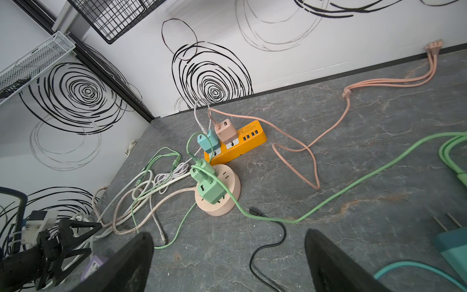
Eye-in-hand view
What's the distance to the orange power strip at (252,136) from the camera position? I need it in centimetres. ~37.7cm
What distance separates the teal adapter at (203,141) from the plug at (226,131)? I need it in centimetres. ~5.9cm
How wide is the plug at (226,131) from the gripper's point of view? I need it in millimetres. ~42mm
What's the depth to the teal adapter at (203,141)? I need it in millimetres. ~384mm
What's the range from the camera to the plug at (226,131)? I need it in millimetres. ~372mm
